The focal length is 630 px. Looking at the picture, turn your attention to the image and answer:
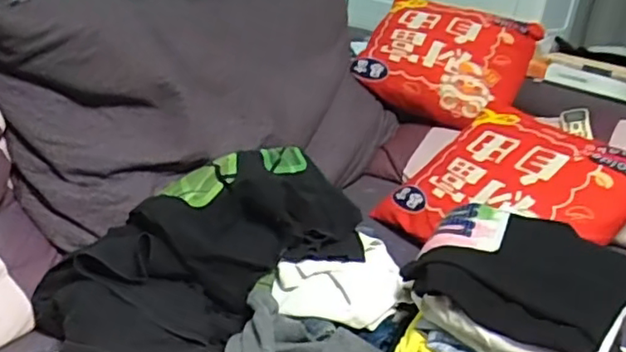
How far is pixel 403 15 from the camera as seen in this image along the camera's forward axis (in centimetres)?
135.7

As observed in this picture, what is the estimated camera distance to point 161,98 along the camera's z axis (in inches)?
35.27

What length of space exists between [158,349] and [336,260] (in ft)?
0.94

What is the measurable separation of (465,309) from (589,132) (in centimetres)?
61.4

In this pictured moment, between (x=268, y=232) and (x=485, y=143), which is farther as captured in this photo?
(x=485, y=143)

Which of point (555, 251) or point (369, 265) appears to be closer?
point (555, 251)

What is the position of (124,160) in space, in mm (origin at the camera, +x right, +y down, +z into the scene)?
(-269, -22, 898)

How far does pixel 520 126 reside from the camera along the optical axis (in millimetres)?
1107

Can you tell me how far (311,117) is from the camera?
1.18 m

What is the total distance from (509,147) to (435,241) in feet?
1.03

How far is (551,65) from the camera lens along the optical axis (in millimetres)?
1304

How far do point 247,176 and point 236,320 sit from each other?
0.19 m

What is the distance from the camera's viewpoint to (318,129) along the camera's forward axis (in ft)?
3.94

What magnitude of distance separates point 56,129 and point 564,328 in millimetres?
672

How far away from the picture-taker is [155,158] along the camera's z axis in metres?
0.93

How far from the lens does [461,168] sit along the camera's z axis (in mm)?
1072

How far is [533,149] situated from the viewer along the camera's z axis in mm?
1042

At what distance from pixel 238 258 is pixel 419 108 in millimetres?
625

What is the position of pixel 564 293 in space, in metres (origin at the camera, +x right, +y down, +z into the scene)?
(0.298, 0.139, 0.738)

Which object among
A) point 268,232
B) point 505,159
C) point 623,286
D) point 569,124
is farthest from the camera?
point 569,124

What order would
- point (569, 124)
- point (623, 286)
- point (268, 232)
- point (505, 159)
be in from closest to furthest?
point (623, 286), point (268, 232), point (505, 159), point (569, 124)

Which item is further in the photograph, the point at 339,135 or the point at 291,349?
the point at 339,135

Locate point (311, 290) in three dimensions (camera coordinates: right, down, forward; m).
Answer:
(-0.002, 0.158, 0.863)
